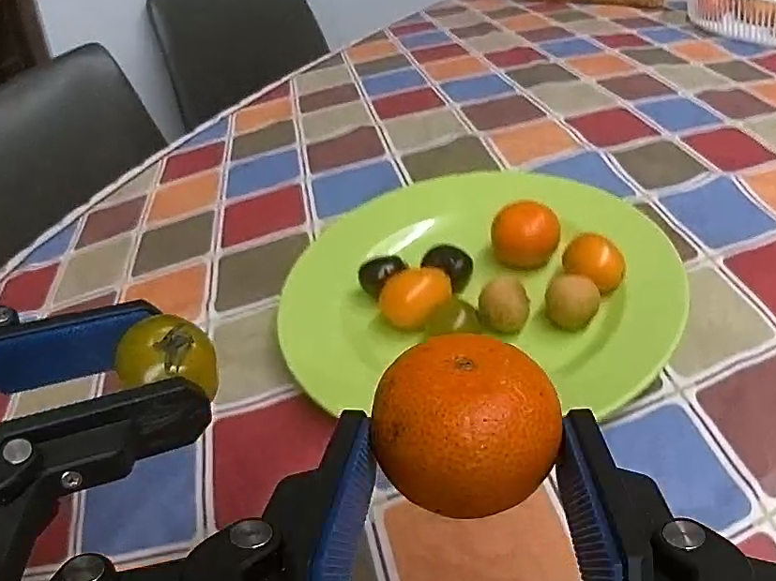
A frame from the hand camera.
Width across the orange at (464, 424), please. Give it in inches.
1.5 inches.
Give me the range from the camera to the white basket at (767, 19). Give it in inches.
26.6 inches.
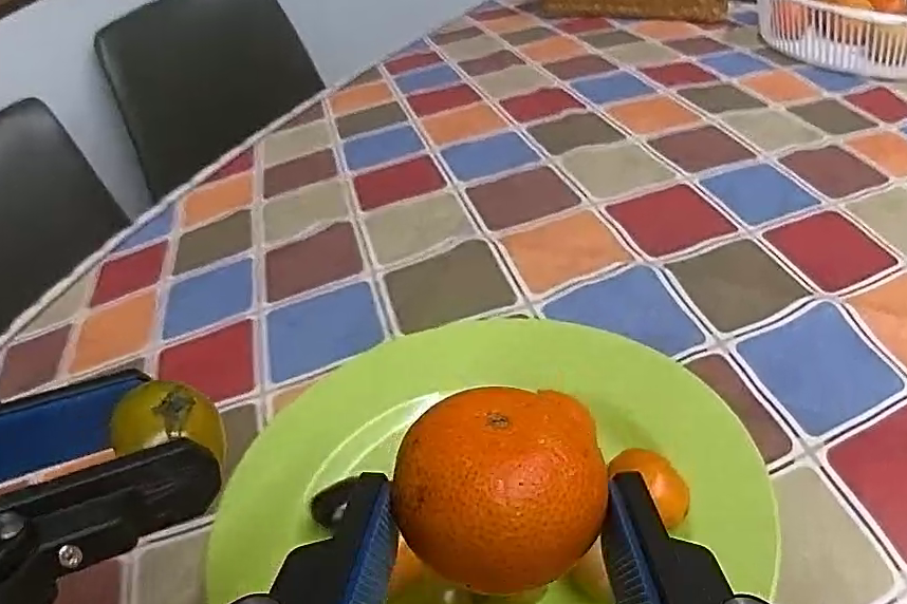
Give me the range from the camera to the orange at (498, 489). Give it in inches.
4.1 inches.
